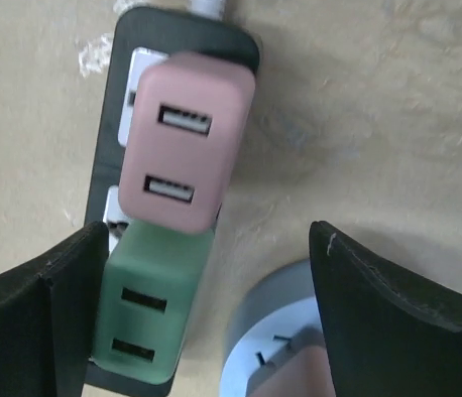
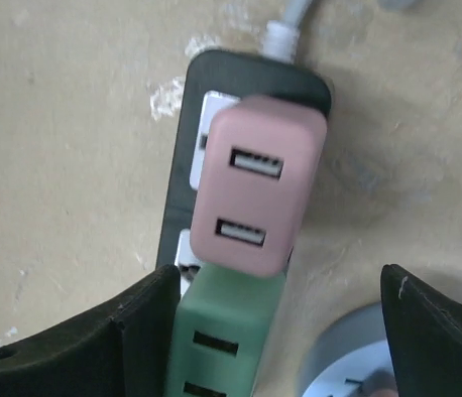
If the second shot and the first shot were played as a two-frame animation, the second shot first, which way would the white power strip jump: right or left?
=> left
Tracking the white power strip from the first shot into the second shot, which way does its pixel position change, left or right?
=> right
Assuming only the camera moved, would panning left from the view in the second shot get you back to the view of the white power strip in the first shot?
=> no
